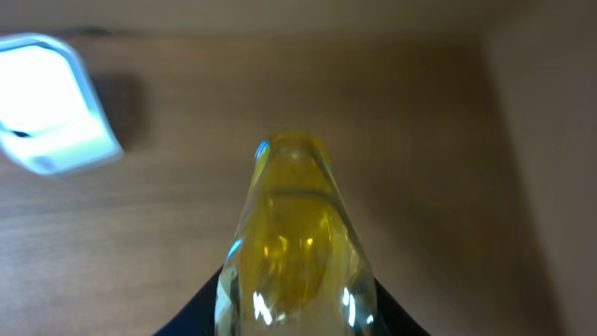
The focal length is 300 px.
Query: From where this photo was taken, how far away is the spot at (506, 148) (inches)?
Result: 21.2
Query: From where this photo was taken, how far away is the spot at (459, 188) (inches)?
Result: 19.5
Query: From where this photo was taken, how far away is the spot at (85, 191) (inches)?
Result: 14.1
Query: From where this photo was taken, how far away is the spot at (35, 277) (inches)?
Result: 12.9
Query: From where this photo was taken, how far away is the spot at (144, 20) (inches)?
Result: 15.6
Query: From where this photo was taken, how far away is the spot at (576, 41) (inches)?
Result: 17.3
